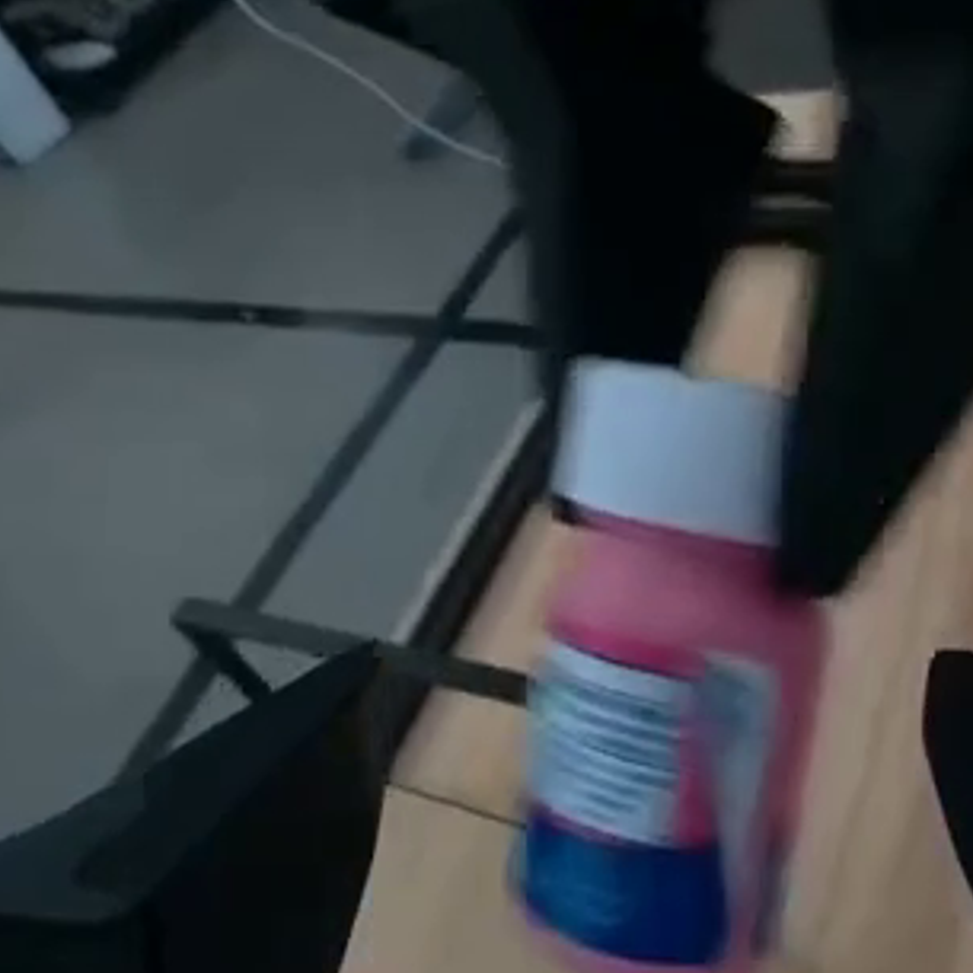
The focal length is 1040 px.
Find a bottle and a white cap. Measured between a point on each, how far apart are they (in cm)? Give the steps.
Bottle: at (674, 703), depth ~ 12.0 cm
White cap: at (674, 438), depth ~ 11.7 cm
Difference in the image plane ~ 3.0 cm
Depth difference = 12.0 - 11.7 = 0.3 cm
Straight-line distance = sqrt(difference in the image plane**2 + depth difference**2) = sqrt(3.0**2 + 0.3**2) = 3.0 cm
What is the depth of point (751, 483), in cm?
11.8
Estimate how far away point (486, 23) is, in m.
0.140
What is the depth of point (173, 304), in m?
2.653
